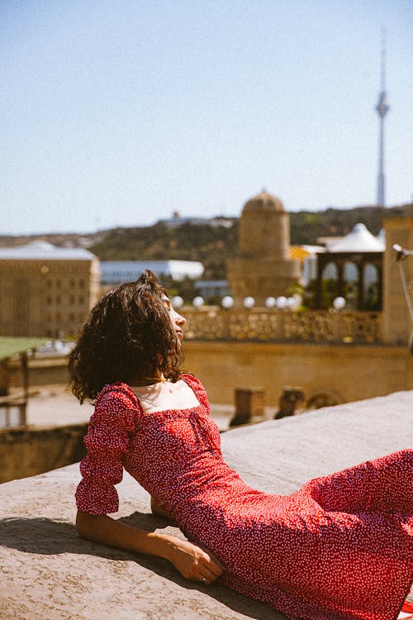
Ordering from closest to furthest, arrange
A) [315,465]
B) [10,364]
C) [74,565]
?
1. [74,565]
2. [315,465]
3. [10,364]

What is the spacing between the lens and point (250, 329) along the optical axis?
1845 centimetres

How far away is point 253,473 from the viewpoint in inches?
129

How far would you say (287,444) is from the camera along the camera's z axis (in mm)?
3748

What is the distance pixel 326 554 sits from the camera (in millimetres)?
2072

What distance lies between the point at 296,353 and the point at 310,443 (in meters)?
14.0

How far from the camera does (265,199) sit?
2547 cm

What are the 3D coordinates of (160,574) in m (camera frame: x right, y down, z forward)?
(-0.12, 0.70, 2.16)

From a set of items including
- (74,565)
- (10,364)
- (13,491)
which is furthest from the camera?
(10,364)

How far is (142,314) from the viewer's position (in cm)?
236

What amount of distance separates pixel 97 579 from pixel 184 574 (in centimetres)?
26

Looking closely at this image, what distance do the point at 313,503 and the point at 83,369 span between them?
77cm

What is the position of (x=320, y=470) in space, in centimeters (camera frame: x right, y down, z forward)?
(50, 70, 357)

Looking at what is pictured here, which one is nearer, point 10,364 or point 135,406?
point 135,406

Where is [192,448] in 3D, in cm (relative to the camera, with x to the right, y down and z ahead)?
(-4, 39, 229)

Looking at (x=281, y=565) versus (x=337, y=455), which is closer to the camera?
(x=281, y=565)

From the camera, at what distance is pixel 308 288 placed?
70.1 feet

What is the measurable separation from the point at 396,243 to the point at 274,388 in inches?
192

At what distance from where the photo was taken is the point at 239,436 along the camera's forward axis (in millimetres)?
3822

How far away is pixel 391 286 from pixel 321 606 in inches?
564

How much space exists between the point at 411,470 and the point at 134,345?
831 mm

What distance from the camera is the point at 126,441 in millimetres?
2246

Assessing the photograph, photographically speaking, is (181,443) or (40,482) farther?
(40,482)
